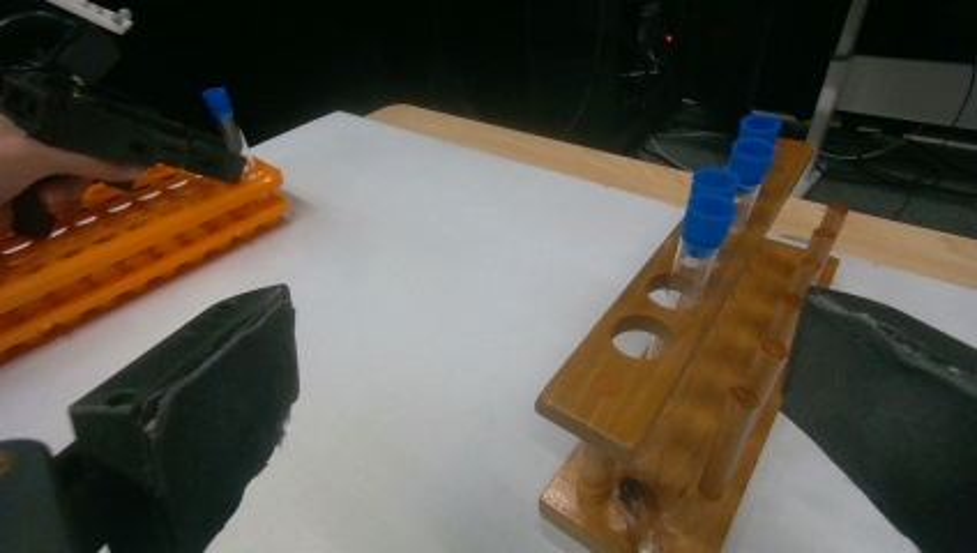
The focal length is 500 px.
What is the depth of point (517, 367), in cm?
28.6
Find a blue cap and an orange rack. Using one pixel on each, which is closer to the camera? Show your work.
Blue cap: at (710, 213), depth ≈ 18.0 cm
Orange rack: at (144, 231), depth ≈ 35.8 cm
Depths: 18.0 < 35.8
Closer: blue cap
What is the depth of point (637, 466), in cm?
21.7
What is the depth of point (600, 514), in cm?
20.2
